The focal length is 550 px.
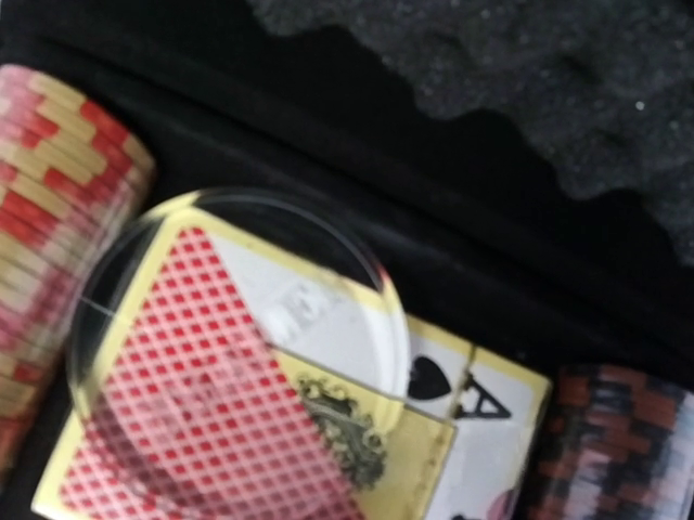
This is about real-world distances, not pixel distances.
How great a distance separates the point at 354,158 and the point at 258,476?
62 mm

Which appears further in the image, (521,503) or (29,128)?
(521,503)

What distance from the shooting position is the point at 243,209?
0.106 meters

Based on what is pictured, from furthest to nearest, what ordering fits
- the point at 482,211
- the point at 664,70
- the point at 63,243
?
the point at 482,211, the point at 63,243, the point at 664,70

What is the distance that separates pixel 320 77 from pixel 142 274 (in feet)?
0.164

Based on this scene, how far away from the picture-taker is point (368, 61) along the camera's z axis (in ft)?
0.330

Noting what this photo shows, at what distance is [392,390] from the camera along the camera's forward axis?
0.355 ft

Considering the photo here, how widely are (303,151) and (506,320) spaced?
0.179 feet

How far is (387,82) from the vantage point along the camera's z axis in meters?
0.102

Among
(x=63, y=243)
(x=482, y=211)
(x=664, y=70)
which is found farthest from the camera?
(x=482, y=211)

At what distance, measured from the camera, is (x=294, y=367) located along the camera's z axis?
105mm

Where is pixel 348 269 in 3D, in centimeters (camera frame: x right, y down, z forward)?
(0.1, 0.2, 10.9)

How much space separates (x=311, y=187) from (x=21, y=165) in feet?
0.168

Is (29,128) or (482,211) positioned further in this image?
(482,211)

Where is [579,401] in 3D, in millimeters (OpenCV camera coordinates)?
(53, 31, 116)

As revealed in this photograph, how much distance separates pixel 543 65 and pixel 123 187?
0.245 ft

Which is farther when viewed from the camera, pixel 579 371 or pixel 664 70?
pixel 579 371

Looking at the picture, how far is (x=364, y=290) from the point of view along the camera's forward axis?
11.0 cm

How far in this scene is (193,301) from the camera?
0.337 ft

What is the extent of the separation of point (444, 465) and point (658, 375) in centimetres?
5.3

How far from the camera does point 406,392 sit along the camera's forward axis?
0.109 metres

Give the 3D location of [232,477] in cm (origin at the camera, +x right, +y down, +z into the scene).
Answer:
(-2.0, 4.0, 9.7)

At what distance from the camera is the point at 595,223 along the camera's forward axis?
11.1cm
